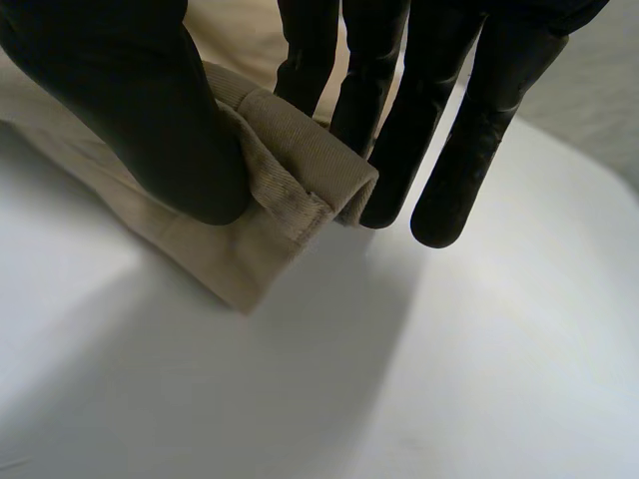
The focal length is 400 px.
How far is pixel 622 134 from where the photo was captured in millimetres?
602

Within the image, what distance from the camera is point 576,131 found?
622 mm

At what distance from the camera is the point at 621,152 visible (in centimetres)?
61.2

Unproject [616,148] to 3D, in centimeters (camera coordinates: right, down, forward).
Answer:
(47.3, -13.9, 61.2)

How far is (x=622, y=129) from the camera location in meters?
0.598

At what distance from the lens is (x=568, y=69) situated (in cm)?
58.9

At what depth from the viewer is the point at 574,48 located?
575 millimetres

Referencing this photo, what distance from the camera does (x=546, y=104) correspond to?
62.1 cm

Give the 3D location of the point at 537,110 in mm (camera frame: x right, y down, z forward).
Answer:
(358, -204, 630)

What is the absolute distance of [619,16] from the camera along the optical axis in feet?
1.772
